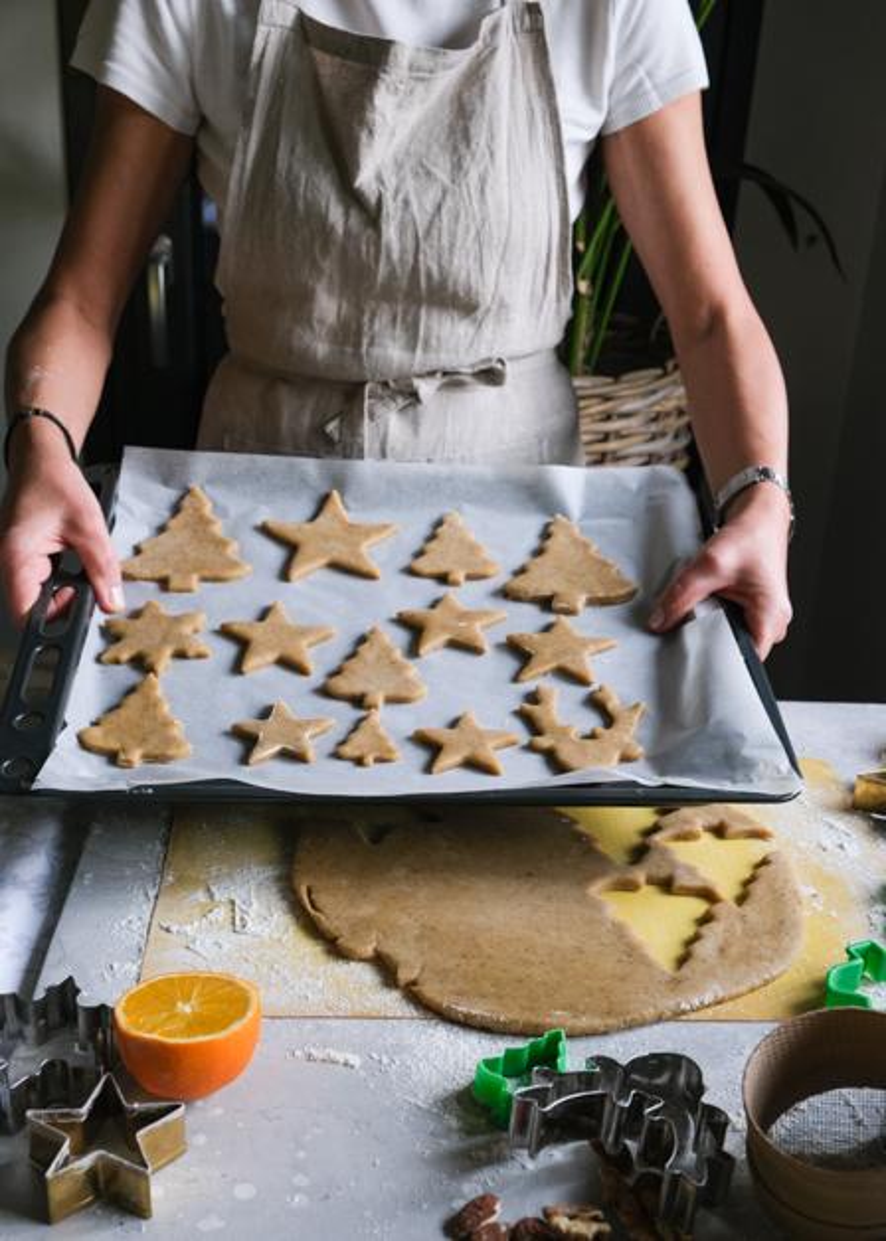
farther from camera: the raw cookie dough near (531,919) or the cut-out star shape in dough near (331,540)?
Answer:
the cut-out star shape in dough
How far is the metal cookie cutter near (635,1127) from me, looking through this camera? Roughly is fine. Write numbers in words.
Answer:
one hundred two centimetres
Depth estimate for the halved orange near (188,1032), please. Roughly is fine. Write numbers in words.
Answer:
one hundred four centimetres
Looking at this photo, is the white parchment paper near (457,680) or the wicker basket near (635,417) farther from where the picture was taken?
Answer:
the wicker basket
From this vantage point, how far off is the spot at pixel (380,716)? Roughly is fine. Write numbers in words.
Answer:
one hundred twenty-eight centimetres
